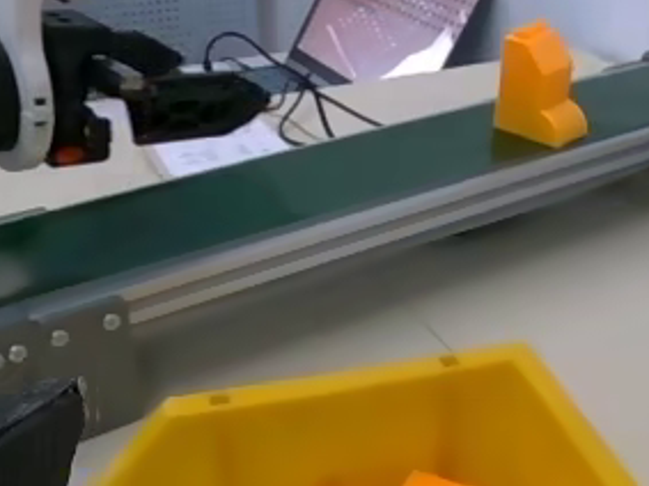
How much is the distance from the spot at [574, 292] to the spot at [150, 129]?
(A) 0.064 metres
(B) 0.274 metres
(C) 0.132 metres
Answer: B
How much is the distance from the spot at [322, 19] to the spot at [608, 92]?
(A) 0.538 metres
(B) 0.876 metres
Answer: B
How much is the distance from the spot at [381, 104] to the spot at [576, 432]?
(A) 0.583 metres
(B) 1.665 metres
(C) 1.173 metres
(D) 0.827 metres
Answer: A
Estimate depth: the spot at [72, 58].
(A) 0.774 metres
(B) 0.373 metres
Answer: B
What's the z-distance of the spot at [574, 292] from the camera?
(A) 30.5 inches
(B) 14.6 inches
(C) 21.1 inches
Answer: C
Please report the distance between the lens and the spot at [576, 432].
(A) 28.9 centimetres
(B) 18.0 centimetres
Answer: A
